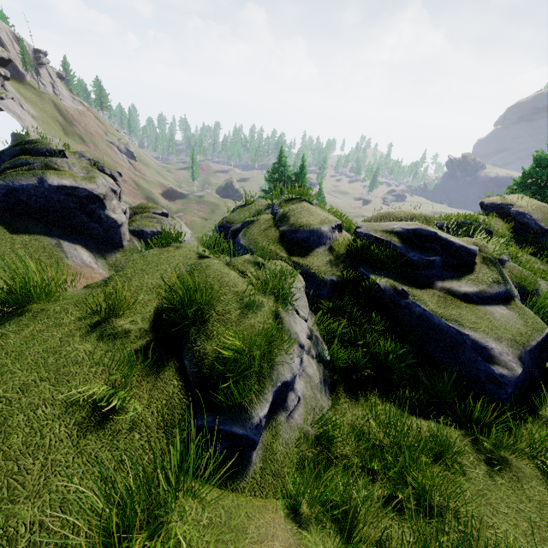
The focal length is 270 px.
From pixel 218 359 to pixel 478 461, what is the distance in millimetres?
4716

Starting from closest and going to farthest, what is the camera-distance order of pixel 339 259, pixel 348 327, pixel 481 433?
pixel 481 433 → pixel 348 327 → pixel 339 259

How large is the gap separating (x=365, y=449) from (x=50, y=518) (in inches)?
176

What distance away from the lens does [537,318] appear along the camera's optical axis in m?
6.77

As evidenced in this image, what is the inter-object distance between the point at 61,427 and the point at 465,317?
25.0 ft

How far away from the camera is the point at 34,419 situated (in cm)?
280

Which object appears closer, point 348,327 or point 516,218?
point 348,327

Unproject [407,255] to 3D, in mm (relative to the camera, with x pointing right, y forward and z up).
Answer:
(3982, 8195, 551)

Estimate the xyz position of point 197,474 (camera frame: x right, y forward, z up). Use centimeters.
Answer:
(-90, 321, -235)

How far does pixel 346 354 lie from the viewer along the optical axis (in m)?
6.75

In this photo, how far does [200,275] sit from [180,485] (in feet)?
11.4

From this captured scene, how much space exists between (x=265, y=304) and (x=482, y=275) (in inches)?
248

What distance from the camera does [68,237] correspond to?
14945 mm

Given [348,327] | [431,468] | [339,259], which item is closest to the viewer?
[431,468]

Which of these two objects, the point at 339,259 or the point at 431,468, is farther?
the point at 339,259

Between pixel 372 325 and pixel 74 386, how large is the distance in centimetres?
671

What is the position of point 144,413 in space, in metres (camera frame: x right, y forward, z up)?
(-1.61, 3.40, -1.73)

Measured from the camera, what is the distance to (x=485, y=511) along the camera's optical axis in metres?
3.86

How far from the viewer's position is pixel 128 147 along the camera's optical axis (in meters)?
78.6

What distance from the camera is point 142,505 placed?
7.93 ft

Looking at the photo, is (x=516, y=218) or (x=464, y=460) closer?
(x=464, y=460)

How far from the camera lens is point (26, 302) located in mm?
4285

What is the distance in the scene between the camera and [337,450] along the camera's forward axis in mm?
4500
